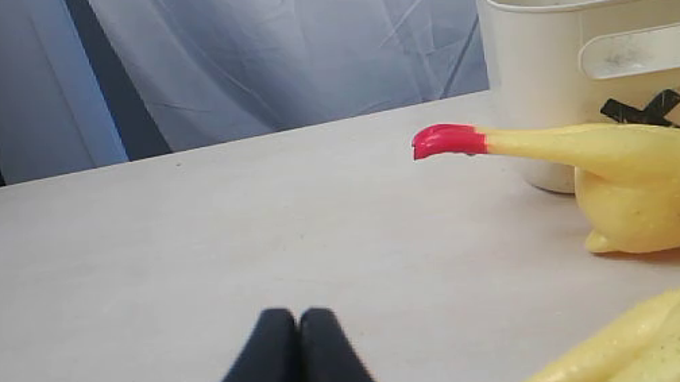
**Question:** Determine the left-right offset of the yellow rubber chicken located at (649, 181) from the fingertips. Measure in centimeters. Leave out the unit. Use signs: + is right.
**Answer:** +20.1

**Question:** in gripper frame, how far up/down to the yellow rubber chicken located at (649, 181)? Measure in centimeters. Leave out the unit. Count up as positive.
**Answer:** -6.4

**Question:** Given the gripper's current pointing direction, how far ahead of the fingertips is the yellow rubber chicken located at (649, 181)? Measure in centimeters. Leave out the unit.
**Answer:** 25.5

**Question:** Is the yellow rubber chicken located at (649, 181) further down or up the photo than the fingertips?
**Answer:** up

